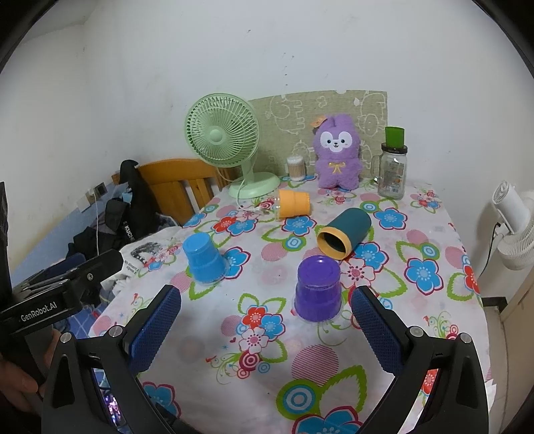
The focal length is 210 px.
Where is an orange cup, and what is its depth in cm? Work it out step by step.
Location: (294, 203)
Endpoints: (278, 204), (311, 204)
Size in the image = 311 − 278 = 33 px
True size ≈ 7.6 cm
Distance = focal length × true size ÷ size in the image = 210 × 7.6 ÷ 33 = 48.4 cm
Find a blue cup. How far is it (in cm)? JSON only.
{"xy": [203, 258], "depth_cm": 33.7}
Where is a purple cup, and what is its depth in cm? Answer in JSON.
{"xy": [318, 288], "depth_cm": 22.9}
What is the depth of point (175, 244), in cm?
49.3
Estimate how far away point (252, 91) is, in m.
0.577
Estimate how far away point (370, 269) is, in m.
0.317
